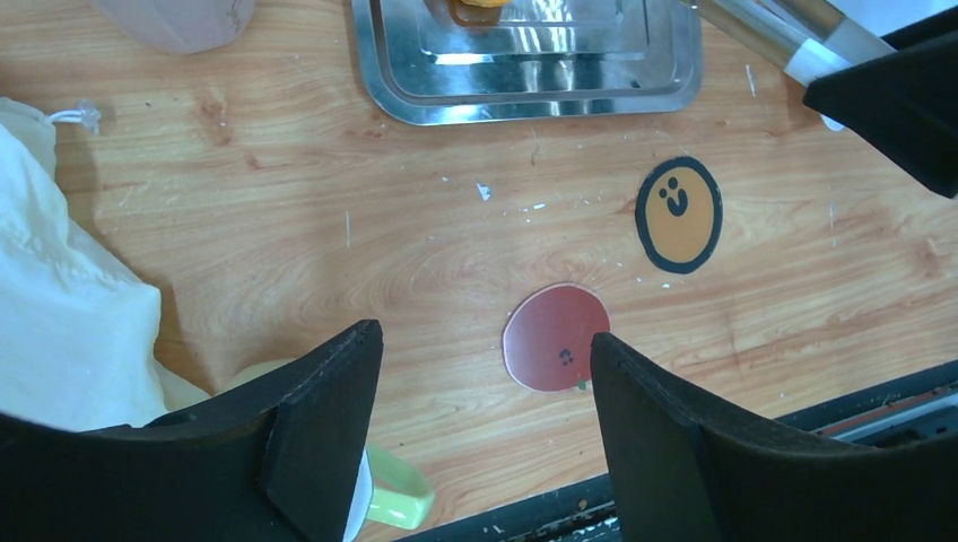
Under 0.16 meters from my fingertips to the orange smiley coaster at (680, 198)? no
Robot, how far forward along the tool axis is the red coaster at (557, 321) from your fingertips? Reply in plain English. The remaining forward travel before the fingers are even with the red coaster at (557, 321) is 0.123 meters.
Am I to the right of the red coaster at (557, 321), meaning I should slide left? no
